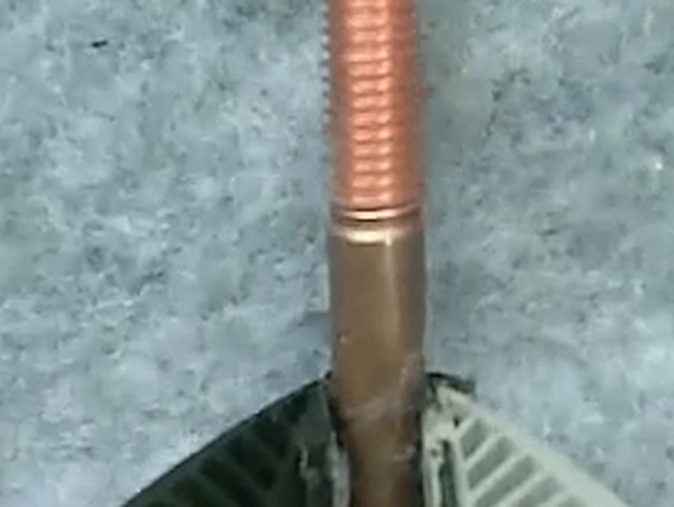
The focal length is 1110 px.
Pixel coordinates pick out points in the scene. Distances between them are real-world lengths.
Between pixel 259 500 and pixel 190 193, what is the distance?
0.039 metres

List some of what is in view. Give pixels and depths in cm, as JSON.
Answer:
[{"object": "copper bolt", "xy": [372, 158], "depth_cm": 10.9}]

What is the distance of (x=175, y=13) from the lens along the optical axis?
125mm

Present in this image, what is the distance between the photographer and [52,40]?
0.420 feet

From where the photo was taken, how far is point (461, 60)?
0.121m

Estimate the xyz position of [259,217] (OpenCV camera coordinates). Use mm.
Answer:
(-9, -4, 129)

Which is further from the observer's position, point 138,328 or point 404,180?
point 138,328

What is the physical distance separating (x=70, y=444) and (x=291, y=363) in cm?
3.1

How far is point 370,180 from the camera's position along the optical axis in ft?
0.360

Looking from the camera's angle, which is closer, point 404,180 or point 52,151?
point 404,180

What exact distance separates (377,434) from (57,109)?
5.3 cm

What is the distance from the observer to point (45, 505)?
144 mm

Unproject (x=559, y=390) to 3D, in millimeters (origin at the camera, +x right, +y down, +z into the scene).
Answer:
(26, 16, 128)

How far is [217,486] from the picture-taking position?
10.9 cm

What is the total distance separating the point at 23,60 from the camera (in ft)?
0.424

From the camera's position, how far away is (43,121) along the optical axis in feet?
0.429
